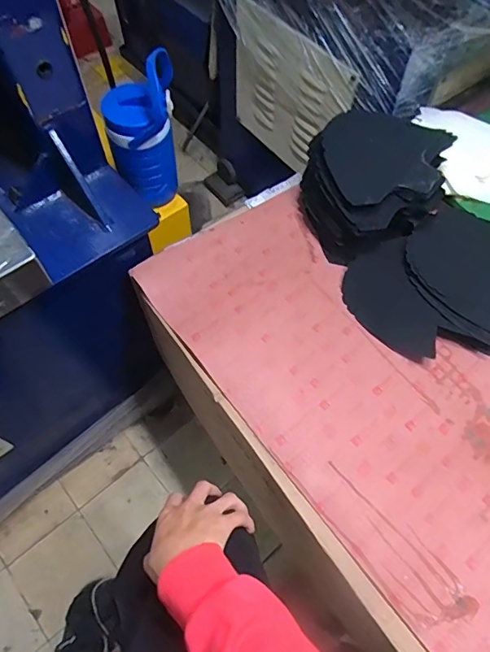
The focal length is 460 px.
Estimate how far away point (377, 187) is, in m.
0.725
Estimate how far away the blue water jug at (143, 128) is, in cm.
78.7
